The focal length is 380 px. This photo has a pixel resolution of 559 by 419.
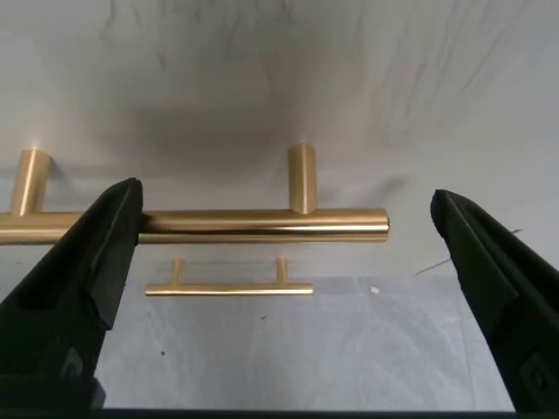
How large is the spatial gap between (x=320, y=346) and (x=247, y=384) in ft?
0.320

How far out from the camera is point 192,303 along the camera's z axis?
470 mm

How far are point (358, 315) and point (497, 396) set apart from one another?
7.22 inches

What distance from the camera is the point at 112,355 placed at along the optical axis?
1.484 ft

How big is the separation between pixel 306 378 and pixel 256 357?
0.063 m

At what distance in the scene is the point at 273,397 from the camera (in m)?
0.443

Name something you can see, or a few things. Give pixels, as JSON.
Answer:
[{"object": "gold bar handle", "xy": [241, 221]}]

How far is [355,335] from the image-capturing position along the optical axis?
1.514ft

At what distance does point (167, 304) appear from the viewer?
0.469m

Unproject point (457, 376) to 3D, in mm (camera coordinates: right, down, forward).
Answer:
(207, 196, 453)

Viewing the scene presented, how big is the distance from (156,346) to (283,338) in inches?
6.06

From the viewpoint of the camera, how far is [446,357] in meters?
0.458

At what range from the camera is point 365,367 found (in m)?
0.453

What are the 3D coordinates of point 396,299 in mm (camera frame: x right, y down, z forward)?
(143, 111, 475)

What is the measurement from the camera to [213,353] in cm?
45.3
